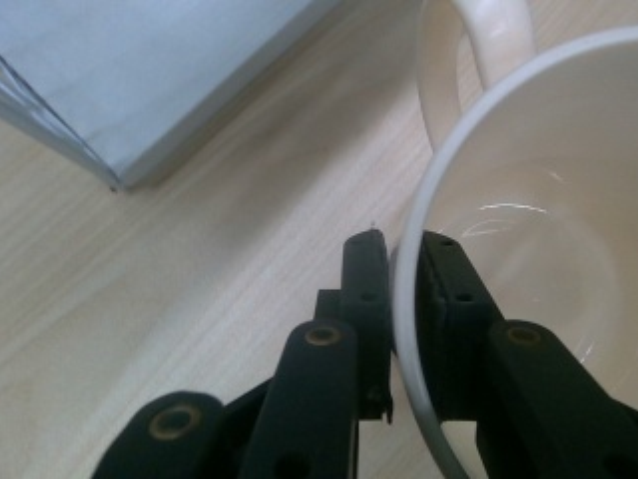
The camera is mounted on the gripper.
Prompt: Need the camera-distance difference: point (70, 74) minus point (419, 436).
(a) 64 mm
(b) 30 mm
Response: b

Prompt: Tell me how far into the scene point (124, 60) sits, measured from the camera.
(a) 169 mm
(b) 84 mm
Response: a

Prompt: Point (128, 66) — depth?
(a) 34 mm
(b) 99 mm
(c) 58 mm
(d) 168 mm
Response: d

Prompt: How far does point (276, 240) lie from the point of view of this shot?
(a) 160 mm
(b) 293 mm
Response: a

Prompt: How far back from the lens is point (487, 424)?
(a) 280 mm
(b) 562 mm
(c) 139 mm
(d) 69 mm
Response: d

